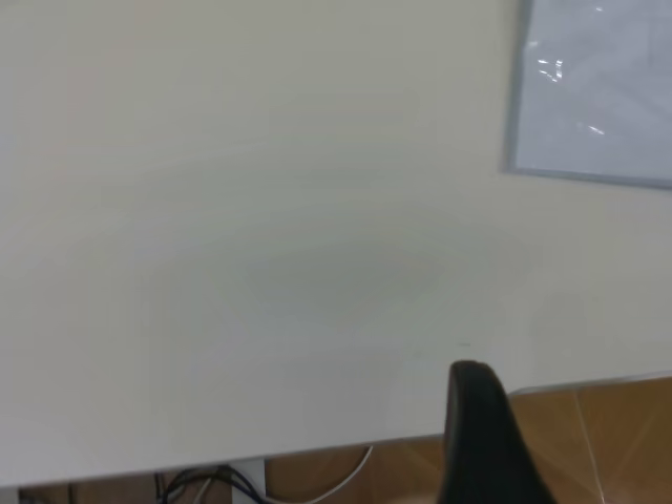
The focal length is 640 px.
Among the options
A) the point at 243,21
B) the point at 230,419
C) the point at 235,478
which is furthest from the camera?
the point at 235,478

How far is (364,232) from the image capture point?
0.516 meters

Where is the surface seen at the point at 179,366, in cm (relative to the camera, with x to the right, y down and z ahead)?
(-12.2, 8.0, 47.9)

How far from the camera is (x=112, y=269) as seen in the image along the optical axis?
0.511 m

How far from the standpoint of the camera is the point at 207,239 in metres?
0.518

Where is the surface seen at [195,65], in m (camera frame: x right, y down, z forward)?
(-0.133, -0.175, 0.584)

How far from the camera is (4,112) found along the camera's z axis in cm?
57.1

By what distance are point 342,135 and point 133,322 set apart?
229 millimetres

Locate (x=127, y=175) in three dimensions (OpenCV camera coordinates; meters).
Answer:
(-0.181, -0.070, 0.542)

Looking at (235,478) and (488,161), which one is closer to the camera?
(488,161)

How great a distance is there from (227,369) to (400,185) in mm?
203

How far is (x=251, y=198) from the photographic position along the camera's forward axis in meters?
0.531

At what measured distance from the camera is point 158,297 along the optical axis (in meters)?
0.500

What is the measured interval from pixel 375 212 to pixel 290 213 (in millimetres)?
69

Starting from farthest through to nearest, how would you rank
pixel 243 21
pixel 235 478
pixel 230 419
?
pixel 235 478
pixel 243 21
pixel 230 419

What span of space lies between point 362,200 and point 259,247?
92 millimetres

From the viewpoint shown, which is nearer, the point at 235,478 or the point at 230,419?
the point at 230,419

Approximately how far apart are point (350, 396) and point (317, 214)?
5.89 inches

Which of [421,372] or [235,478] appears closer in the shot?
[421,372]

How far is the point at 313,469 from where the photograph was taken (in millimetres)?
1337

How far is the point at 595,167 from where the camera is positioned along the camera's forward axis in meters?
0.529

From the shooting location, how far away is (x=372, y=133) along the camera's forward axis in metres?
0.551

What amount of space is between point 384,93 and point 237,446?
319 millimetres
